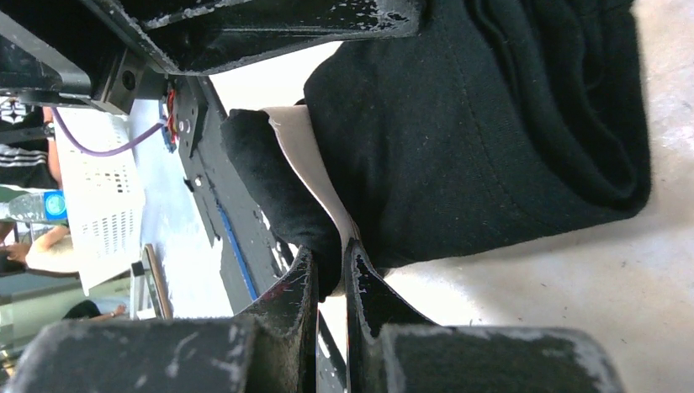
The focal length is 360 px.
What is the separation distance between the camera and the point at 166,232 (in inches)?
20.11

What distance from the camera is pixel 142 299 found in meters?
0.73

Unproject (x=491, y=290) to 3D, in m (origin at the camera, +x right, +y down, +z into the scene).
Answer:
(0.048, 0.031, 0.121)

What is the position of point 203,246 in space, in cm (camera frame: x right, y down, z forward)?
(-14.7, 5.1, 36.9)

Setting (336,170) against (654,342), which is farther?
(336,170)

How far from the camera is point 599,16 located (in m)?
0.09

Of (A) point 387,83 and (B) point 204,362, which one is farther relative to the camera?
(A) point 387,83

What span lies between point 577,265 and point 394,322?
2.35 inches

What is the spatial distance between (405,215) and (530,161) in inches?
2.02

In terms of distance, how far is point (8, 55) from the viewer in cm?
27.8

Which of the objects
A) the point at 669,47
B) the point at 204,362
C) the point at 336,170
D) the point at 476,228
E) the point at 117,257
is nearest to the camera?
the point at 204,362

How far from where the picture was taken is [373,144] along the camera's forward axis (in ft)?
0.48

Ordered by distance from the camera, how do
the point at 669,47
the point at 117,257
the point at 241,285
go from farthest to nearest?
the point at 117,257
the point at 241,285
the point at 669,47

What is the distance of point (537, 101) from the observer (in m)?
0.09

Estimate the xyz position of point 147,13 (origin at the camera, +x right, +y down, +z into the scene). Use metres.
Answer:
(-0.054, -0.050, 0.098)

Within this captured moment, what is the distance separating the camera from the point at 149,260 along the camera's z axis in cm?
58.9

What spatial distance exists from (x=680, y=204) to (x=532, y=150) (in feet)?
0.11

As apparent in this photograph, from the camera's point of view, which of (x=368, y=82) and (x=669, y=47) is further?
(x=368, y=82)

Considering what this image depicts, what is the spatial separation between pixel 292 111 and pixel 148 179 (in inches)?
19.97

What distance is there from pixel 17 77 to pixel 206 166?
0.15 metres

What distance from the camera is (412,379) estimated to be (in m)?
0.03

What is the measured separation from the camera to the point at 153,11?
0.10m
